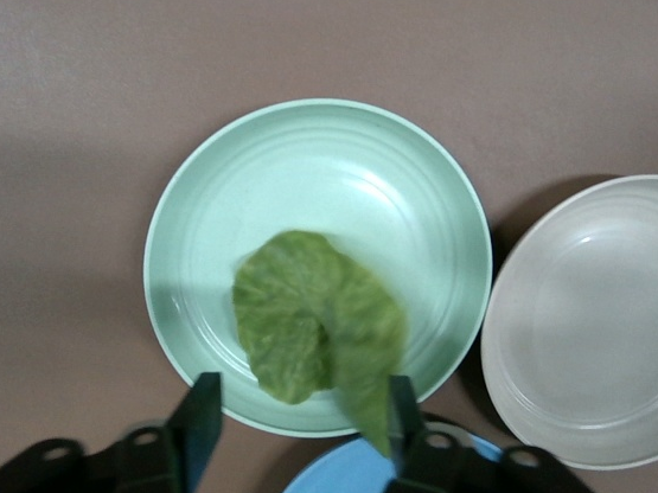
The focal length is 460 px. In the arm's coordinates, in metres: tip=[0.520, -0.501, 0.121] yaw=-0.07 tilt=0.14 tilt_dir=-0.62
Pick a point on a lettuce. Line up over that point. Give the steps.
Lettuce: at (319, 332)
Going straight down, the gripper lands at: (294, 313)
Error right in the image ≈ 0.015 m
Error up in the image ≈ -0.012 m
Image right, in the arm's axes = (cos(yaw), sin(yaw)) = (cos(-0.07), sin(-0.07)) = (0.998, -0.070)
Image up, in the arm's axes = (-sin(yaw), cos(yaw)) = (0.070, 0.998)
Move = error right × image right + error up × image up = 0.015 × (0.998, -0.070) + (-0.012) × (0.070, 0.998) = (0.014, -0.013) m
Goal = tip + move = (0.520, -0.501) + (0.014, -0.013) = (0.534, -0.514) m
Length of the move = √(0.014² + (-0.013)²) = 0.019 m
Already lined up (within 0.02 m)? 0.019 < 0.02, so yes
